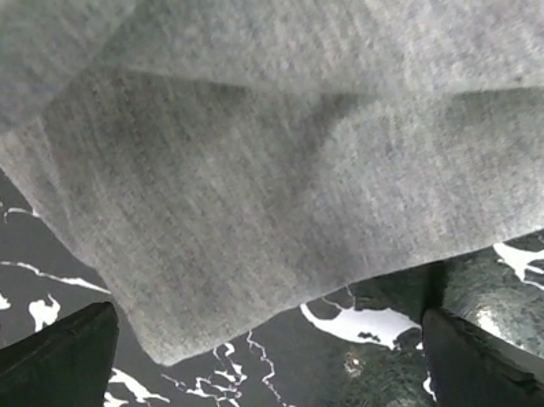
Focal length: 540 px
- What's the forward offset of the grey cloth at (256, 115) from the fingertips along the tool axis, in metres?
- 0.017 m
